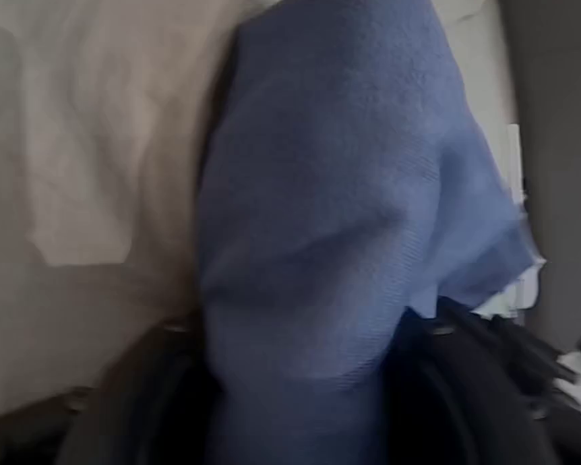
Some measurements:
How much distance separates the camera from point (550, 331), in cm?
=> The estimated depth of point (550, 331) from the camera is 70.6 cm.
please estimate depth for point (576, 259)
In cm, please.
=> From the lens, point (576, 259) is about 68.6 cm away.
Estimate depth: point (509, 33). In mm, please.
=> Along the camera's viewing axis, point (509, 33) is 824 mm out.
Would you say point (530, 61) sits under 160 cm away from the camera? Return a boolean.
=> true
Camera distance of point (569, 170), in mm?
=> The estimated depth of point (569, 170) from the camera is 712 mm.
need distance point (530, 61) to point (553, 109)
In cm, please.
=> The distance of point (530, 61) from point (553, 109) is about 15.1 cm.
